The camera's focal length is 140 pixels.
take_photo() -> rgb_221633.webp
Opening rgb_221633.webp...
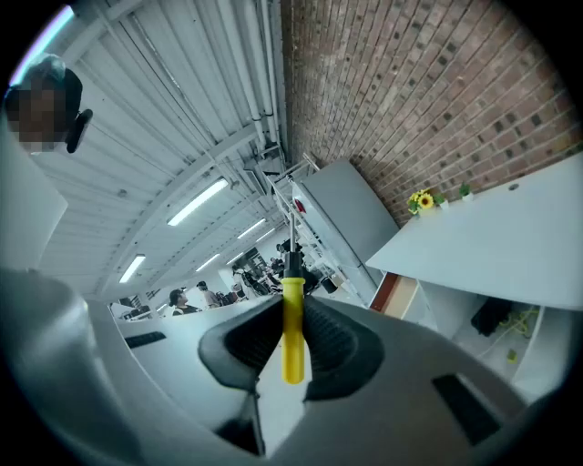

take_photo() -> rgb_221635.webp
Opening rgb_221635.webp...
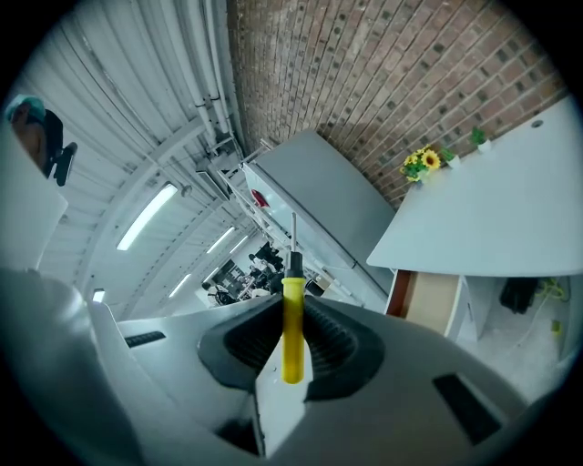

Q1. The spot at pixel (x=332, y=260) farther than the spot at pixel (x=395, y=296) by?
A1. 0.323 m

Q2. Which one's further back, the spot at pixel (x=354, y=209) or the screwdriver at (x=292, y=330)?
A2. The spot at pixel (x=354, y=209)

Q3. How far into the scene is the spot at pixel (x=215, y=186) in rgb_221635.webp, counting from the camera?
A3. 2.182 m

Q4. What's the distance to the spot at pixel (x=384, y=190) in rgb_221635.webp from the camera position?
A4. 0.844 m

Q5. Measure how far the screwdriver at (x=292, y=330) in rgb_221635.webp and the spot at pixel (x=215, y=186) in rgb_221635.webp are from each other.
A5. 2.632 m

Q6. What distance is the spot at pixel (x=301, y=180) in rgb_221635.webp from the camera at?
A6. 0.735 m

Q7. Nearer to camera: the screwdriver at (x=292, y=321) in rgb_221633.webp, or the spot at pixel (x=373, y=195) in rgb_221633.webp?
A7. The screwdriver at (x=292, y=321) in rgb_221633.webp

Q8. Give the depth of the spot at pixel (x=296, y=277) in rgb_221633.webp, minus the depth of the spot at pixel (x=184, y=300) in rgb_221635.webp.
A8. -3.709 m

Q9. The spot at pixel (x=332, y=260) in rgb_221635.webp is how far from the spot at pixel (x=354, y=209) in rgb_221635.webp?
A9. 0.330 m

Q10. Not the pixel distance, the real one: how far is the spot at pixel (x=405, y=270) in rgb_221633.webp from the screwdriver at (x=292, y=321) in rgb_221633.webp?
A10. 0.622 m

